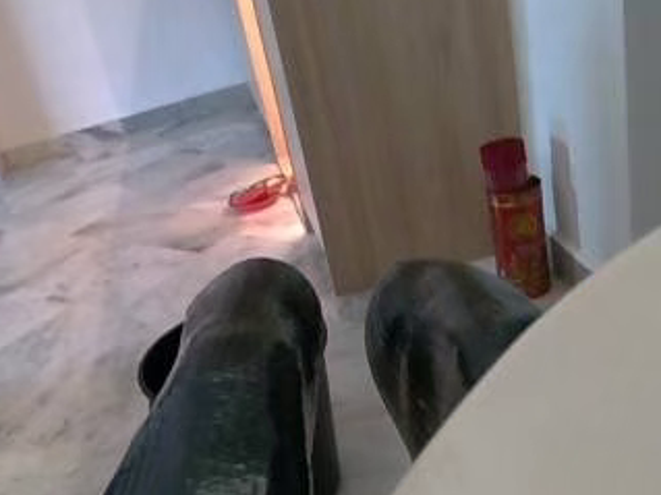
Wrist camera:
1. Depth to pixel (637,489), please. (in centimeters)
7.1cm
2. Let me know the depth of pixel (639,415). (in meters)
0.077m
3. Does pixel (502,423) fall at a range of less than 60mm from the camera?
No
